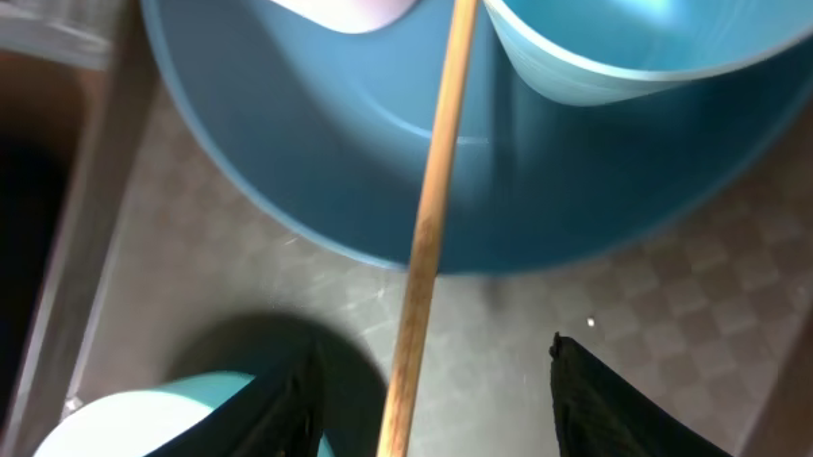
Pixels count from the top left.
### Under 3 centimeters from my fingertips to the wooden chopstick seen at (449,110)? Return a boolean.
false

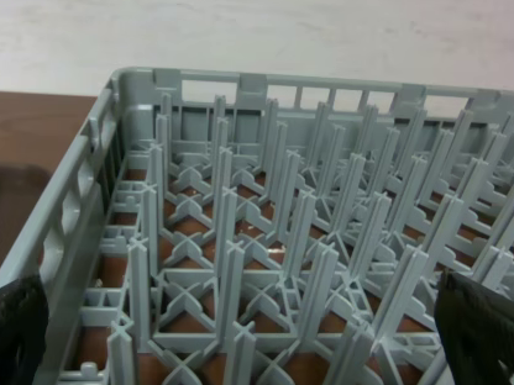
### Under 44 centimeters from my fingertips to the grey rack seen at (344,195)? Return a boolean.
true

